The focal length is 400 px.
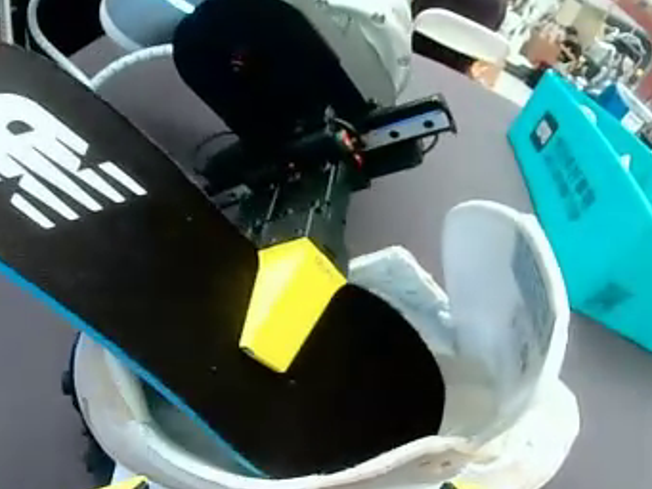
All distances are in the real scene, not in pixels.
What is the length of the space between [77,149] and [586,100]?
697 millimetres

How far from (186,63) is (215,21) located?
2.5 centimetres

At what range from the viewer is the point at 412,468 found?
0.111 m

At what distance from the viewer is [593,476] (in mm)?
241

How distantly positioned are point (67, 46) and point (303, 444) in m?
0.940

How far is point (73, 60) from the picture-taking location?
0.430 m

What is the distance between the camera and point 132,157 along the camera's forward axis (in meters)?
0.103

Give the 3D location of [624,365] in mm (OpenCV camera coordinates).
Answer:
(336, 110, 345)

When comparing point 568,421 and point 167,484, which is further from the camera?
point 568,421

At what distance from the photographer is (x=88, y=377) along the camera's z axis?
0.334ft

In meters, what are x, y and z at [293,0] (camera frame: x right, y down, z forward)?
(-0.011, -0.101, 0.142)

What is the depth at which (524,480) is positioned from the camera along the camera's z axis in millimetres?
171

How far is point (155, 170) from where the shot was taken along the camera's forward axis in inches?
4.29

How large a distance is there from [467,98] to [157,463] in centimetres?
72.6

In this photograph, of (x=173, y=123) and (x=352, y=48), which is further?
(x=173, y=123)

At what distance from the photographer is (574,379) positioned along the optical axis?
0.303 metres

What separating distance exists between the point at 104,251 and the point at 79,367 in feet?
0.152

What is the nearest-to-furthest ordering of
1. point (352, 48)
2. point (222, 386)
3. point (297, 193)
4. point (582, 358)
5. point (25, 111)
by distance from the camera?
point (25, 111)
point (222, 386)
point (297, 193)
point (352, 48)
point (582, 358)

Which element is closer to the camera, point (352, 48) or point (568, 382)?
point (352, 48)

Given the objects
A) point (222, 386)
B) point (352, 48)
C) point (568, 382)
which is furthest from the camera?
point (568, 382)

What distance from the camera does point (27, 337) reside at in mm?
192

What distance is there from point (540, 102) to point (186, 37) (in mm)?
547

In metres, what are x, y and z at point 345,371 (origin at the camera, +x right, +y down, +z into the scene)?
(0.007, 0.047, 0.143)
